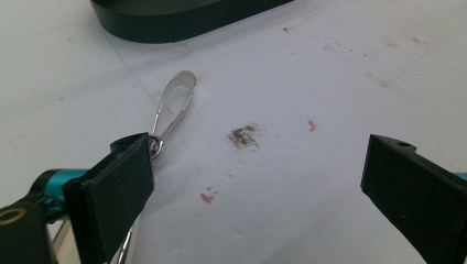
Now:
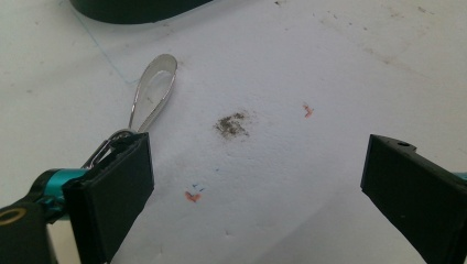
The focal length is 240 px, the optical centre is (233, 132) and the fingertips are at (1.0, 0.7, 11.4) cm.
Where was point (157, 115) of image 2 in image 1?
[176, 125]
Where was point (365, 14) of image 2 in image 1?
[364, 42]
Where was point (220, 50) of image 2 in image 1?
[234, 69]
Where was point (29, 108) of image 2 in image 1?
[61, 114]
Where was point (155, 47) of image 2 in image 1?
[175, 65]
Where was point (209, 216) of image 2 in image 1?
[222, 216]
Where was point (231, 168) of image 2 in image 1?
[242, 174]
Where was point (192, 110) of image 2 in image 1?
[207, 121]
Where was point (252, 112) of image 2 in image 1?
[262, 125]
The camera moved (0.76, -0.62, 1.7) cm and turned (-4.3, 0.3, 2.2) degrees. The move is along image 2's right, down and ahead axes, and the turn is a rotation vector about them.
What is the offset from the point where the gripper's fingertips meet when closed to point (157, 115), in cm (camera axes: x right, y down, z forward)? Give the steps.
Same point in image 1: (176, 125)
Lens distortion: small
Corrected for the turn = (176, 125) rotated by (4.3, -0.3, -2.2) degrees = (174, 109)
Shift in x = 174 − 157 = 17 px
Pixels from centre = 174 − 233 = -59 px
Depth = (focal length × move right − pixels from centre × move ahead) ÷ shift = (240 × 0.76 − (-59) × 1.7) ÷ 17 = (182.4 − (-100.3)) ÷ 17 = 282.7 ÷ 17 = 16.6 cm
Right of the camera = (x − centre x) × depth ÷ focal length = (157 − 233) × 16.6 ÷ 240 = -5.3 cm
Down from the camera = (y − centre y) × depth ÷ focal length = (115 − 132) × 16.6 ÷ 240 = -1.2 cm
From the fingertips = (right, down, depth) − fingertips = (-5.3, -1.2, 16.6) − (1.0, 0.7, 11.4) = (-6.3, -1.9, 5.2) cm
Would closing now pinch that exact spot? no
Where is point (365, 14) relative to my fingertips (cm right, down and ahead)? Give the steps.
Same point in image 1: (364, 42)
Lens distortion: small
Corrected for the turn = (364, 42) rotated by (4.3, -0.3, -2.2) degrees = (363, 16)
Shift in x = 363 − 365 = -2 px, too small to triangulate
Depth by eye ≈ 23.7 cm
Right of the camera = (x − centre x) × depth ÷ focal length = (365 − 233) × 23.7 ÷ 240 = 13.0 cm
Down from the camera = (y − centre y) × depth ÷ focal length = (14 − 132) × 23.7 ÷ 240 = -11.7 cm
From the fingertips = (right, down, depth) − fingertips = (13.0, -11.7, 23.7) − (1.0, 0.7, 11.4) = (12.0, -12.4, 12.3) cm
Would closing now pinch that exact spot? no
